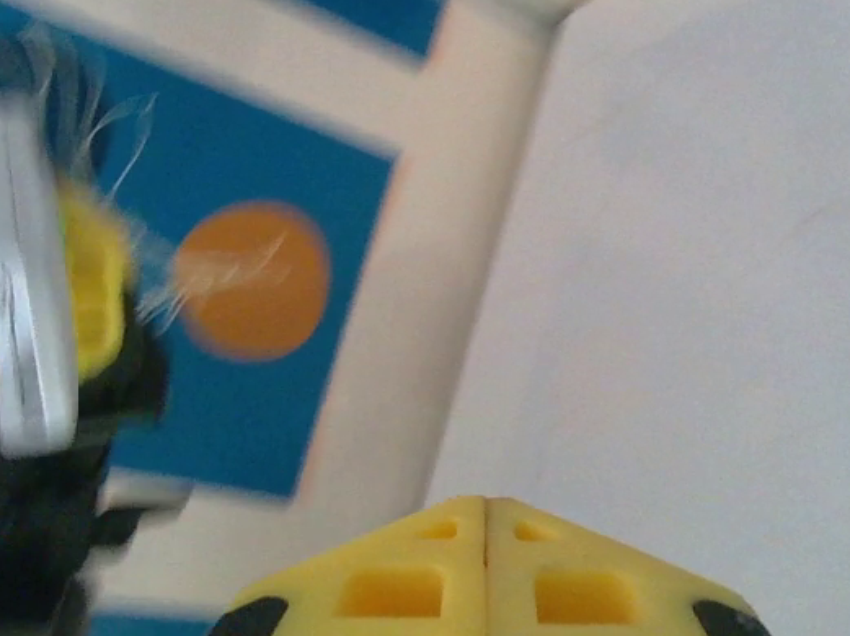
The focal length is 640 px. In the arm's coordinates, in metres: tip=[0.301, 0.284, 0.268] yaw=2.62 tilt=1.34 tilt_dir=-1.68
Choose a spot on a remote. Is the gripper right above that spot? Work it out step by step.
Remote: at (18, 292)
Where the gripper would land: right of the image
Offset right in the image: about -0.126 m
Offset up in the image: about 0.088 m
Image right, in the arm's axes = (cos(yaw), sin(yaw)) = (cos(2.62), sin(2.62)) = (-0.867, 0.498)
Image up, in the arm's axes = (-sin(yaw), cos(yaw)) = (-0.498, -0.867)
Move = offset right * image right + offset up * image up = -0.126 * (-0.867, 0.498) + 0.088 * (-0.498, -0.867) = (0.065, -0.139) m
Goal = tip + move = (0.301, 0.284) + (0.065, -0.139) = (0.366, 0.145) m
Distance to move = sqrt(0.065^2 + (-0.139)^2) = 0.153 m
Lined up (within 0.02 m)? 0.153 >= 0.02, so no
